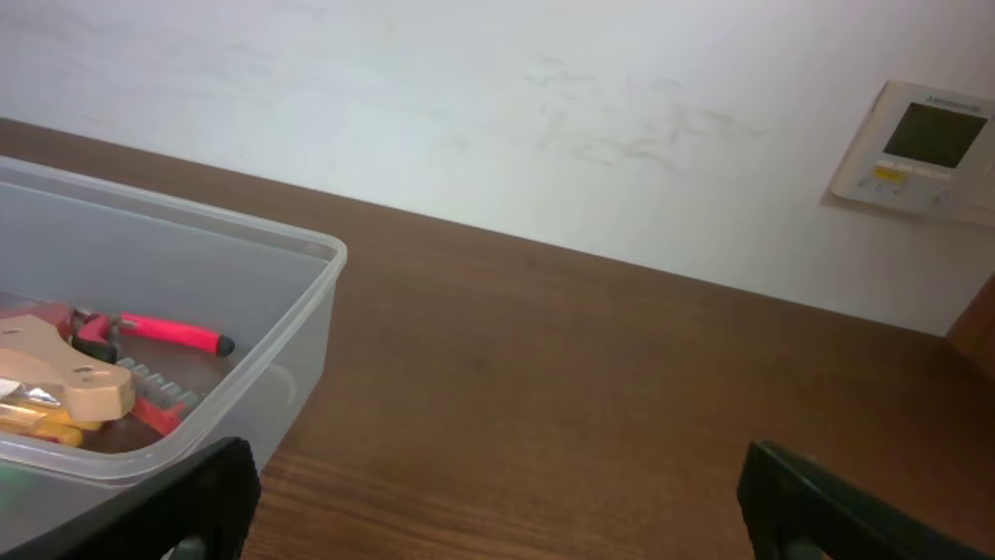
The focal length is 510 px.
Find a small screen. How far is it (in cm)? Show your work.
Location: (914, 148)
Endpoints: (928, 162), (942, 108)
Span in the image = sqrt((942 - 928)**2 + (162 - 108)**2) = 56 px
Physical span ~ 5.4 cm
Depth = focal length * physical span / span in the image = 510 * 5.4 / 56 = 49.2 cm
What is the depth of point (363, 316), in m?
0.425
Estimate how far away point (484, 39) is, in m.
0.537
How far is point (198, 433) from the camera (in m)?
0.177
